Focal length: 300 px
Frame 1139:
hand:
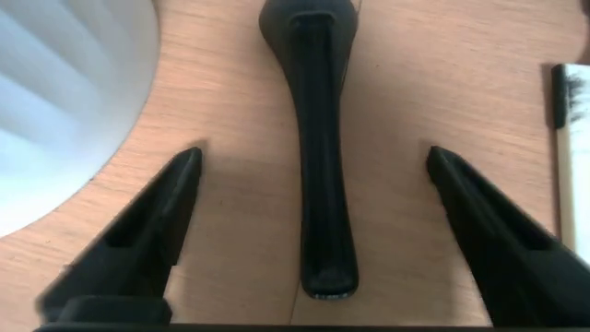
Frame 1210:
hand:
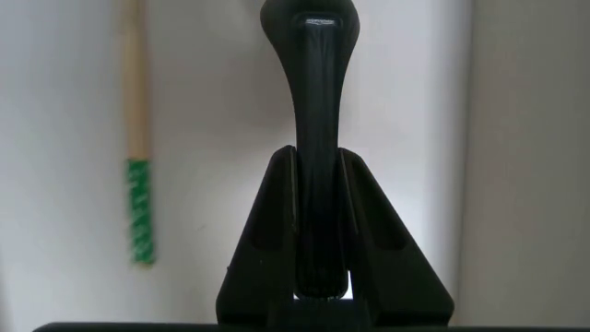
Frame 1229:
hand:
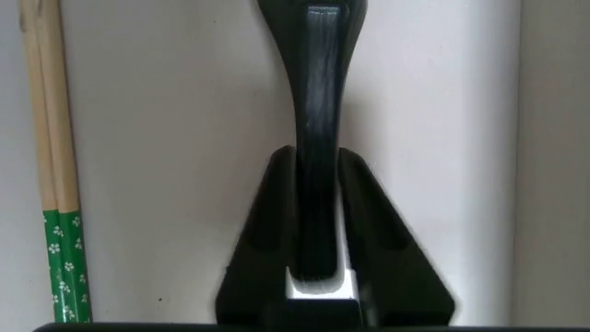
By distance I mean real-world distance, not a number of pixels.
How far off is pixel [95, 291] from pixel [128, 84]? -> approx. 110 millimeters
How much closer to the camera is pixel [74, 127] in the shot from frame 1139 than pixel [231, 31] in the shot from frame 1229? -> 33 millimeters
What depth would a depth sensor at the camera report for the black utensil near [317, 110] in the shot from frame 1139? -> approx. 124 millimeters
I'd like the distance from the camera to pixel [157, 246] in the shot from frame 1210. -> approx. 221 millimeters
